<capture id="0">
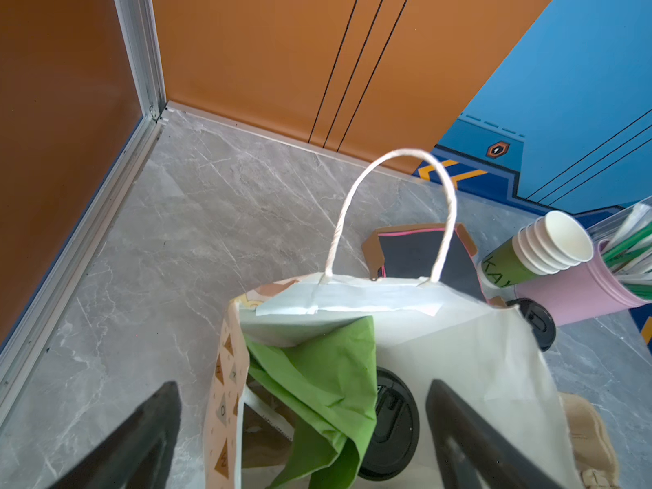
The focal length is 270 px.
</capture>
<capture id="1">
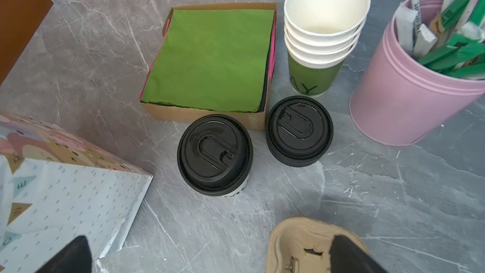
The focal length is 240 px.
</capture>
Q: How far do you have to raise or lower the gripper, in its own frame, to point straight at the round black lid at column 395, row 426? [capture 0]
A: 0.171 metres down
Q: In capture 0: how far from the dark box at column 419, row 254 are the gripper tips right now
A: 0.444 metres
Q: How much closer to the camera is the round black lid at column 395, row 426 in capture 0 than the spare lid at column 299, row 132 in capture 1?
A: 0.078 metres
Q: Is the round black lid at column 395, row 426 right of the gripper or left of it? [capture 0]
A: right
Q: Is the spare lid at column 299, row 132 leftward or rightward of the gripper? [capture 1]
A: right
